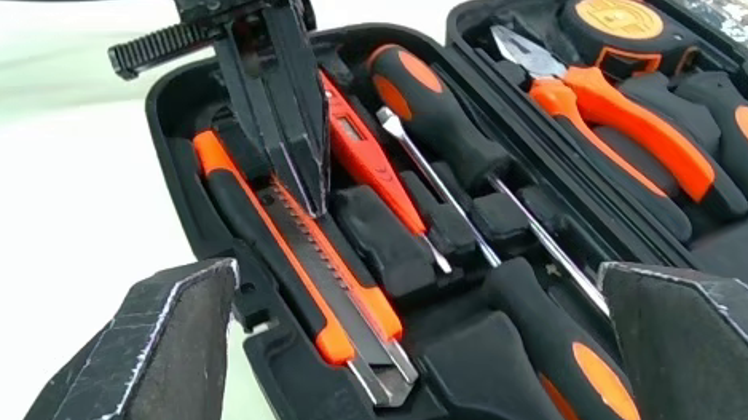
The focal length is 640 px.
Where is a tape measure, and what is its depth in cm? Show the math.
Location: (618, 32)
Edge pixels: (563, 6), (683, 66)
Size in the image = sqrt((683 - 563)^2 + (66 - 6)^2) = 134 px
Real size ≈ 6.9 cm
Distance = focal length * real size / size in the image = 640 * 6.9 / 134 = 33.0 cm
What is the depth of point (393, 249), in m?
0.227
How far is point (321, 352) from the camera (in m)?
0.201
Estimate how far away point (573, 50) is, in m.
0.320
